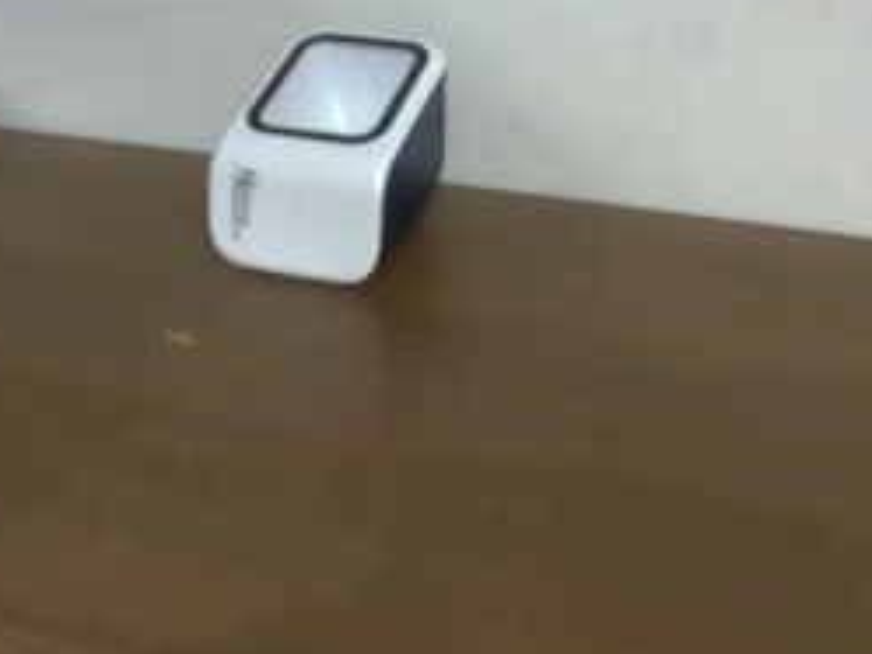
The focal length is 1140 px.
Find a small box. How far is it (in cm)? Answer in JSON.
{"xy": [334, 152], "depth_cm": 53.2}
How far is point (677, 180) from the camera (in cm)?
62.1
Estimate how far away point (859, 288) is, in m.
0.556
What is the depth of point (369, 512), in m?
0.396
